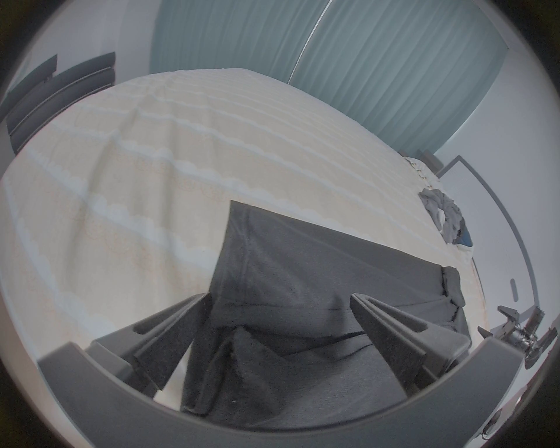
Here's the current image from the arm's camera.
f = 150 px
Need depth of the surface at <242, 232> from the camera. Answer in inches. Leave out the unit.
4.6
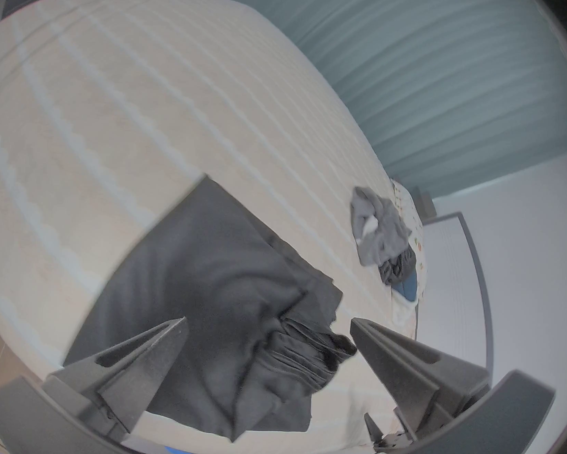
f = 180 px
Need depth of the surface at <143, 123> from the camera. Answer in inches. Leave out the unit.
6.0
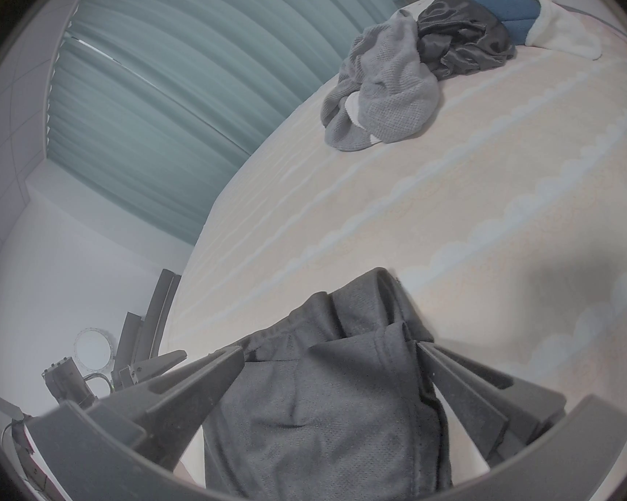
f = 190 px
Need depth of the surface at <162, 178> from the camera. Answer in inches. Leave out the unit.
59.5
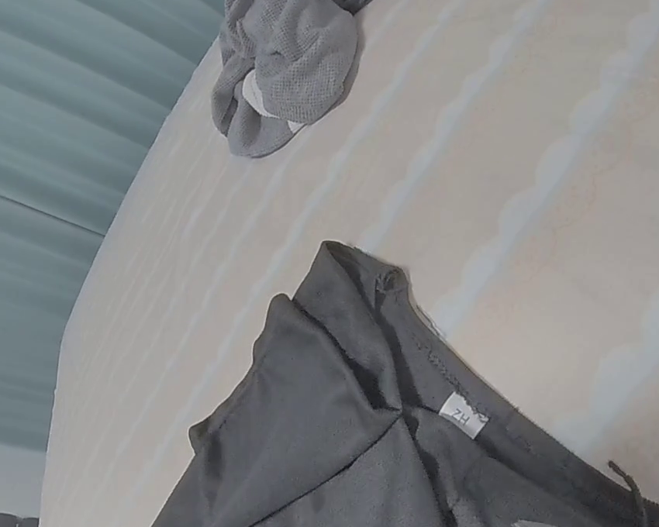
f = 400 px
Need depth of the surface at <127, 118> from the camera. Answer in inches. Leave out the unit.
54.9
